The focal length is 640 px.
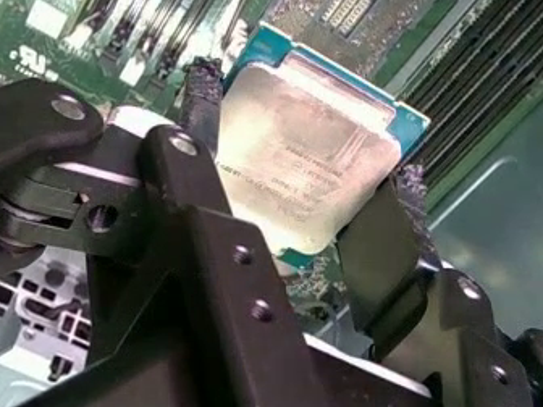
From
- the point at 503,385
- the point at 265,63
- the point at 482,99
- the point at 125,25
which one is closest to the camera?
the point at 503,385

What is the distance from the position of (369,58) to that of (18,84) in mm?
176

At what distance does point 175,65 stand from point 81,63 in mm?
39

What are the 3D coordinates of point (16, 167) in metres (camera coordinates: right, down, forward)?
(-0.036, -0.005, 0.089)

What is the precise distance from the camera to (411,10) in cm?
24.3

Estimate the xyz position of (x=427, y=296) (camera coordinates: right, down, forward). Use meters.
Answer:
(0.030, 0.018, 0.124)

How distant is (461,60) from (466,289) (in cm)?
15.3

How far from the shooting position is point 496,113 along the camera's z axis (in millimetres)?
268

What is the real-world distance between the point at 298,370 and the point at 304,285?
0.255m

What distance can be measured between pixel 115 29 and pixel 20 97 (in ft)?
0.512

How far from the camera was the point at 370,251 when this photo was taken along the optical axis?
147 millimetres

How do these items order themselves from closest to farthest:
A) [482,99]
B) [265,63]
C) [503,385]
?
[503,385] < [265,63] < [482,99]

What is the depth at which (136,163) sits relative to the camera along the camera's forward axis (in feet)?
0.359

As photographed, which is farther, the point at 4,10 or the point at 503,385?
the point at 4,10

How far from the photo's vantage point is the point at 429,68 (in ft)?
0.847

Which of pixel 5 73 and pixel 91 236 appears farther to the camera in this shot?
pixel 5 73

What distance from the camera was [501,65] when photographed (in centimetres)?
25.6

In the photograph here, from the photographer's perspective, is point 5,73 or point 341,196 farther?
point 5,73

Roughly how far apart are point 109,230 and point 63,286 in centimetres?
24.6

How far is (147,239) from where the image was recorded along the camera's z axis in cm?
10.8

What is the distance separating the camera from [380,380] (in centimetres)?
9.1

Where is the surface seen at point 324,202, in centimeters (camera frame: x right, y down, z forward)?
(1.2, 0.0, 15.3)

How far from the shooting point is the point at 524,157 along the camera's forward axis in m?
0.264
